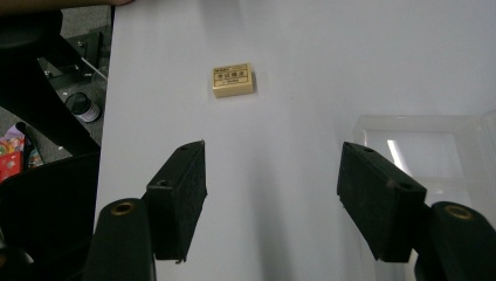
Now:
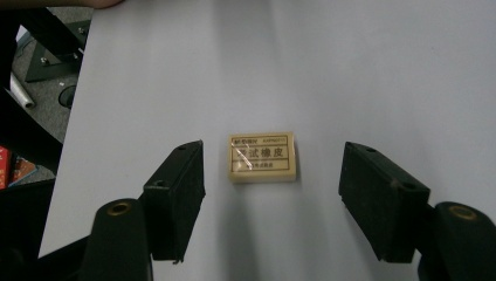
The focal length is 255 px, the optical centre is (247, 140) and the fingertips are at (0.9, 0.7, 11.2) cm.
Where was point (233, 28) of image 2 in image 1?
[213, 13]
